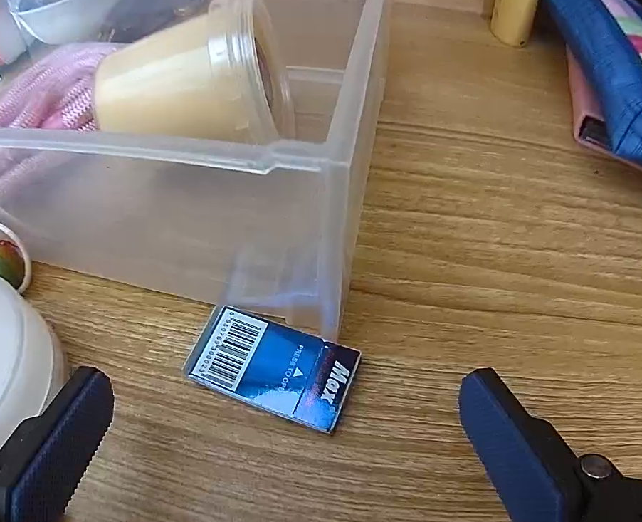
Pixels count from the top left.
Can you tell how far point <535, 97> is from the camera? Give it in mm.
224 millimeters
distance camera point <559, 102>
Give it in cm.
22.4 centimeters
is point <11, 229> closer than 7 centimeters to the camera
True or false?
False
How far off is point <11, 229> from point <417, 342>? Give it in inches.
6.1 inches
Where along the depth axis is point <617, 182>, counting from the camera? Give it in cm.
18.6 centimeters
